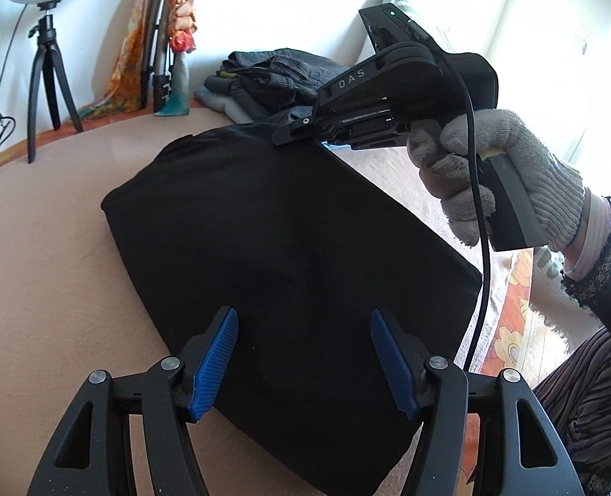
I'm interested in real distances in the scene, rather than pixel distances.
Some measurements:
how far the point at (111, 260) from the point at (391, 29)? approximately 26.8 centimetres
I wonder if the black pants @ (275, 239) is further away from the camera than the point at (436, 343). yep
